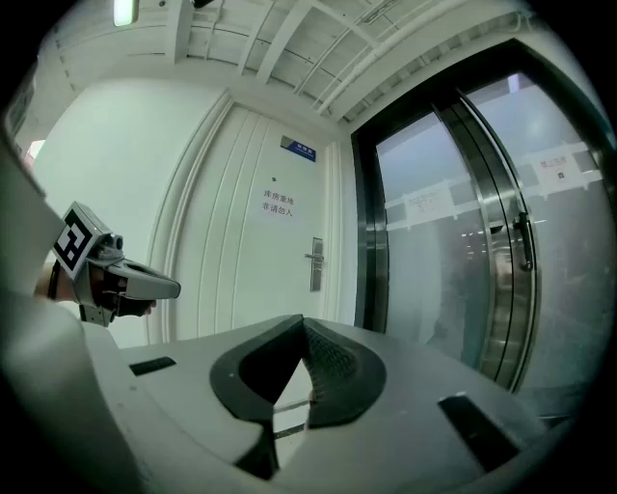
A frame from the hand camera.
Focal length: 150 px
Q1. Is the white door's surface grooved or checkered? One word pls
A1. Grooved

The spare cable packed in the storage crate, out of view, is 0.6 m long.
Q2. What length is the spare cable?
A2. The spare cable is 0.6 m long.

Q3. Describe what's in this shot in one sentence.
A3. A fisheye view over a gripper's jaws shows a closed white door with a paper notice beside dark-framed glass doors, with another gripper-like device held up on the left.

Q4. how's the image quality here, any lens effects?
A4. It's a bit soft, with strong fisheye distortion and black corners.

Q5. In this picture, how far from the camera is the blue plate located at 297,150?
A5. 90.9 cm or so.

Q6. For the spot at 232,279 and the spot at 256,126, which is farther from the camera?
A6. The spot at 256,126 is the more distant one.

